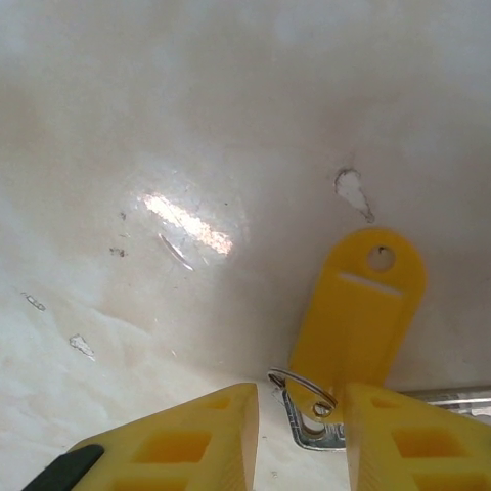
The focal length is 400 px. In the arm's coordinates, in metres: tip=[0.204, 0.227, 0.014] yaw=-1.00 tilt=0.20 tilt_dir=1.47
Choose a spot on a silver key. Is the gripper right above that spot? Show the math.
Silver key: at (452, 397)
Spot straight below the gripper: (303, 392)
Gap right in the image: about 0.035 m
Gap up in the image: about -0.001 m
Image right, in the arm's axes = (cos(yaw), sin(yaw)) = (cos(-1.00), sin(-1.00)) = (0.540, -0.841)
Image up, in the arm's axes = (-sin(yaw), cos(yaw)) = (0.841, 0.540)
Move = gap right * image right + gap up * image up = 0.035 * (0.540, -0.841) + (-0.001) * (0.841, 0.540) = (0.018, -0.030) m
Target = tip + move = (0.204, 0.227) + (0.018, -0.030) = (0.222, 0.197) m
Distance to move = sqrt(0.018^2 + (-0.030)^2) = 0.035 m
Lined up (within 0.02 m)? 0.035 >= 0.02, so no
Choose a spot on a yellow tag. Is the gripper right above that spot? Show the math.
Yellow tag: at (359, 308)
Spot straight below the gripper: (303, 392)
Gap right in the image: about 0.012 m
Gap up in the image: about 0.022 m
Image right, in the arm's axes = (cos(yaw), sin(yaw)) = (cos(-1.00), sin(-1.00)) = (0.540, -0.841)
Image up, in the arm's axes = (-sin(yaw), cos(yaw)) = (0.841, 0.540)
Move = gap right * image right + gap up * image up = 0.012 * (0.540, -0.841) + 0.022 * (0.841, 0.540) = (0.025, 0.002) m
Target = tip + move = (0.204, 0.227) + (0.025, 0.002) = (0.229, 0.229) m
Distance to move = sqrt(0.025^2 + 0.002^2) = 0.025 m
Lined up (within 0.02 m)? 0.025 >= 0.02, so no
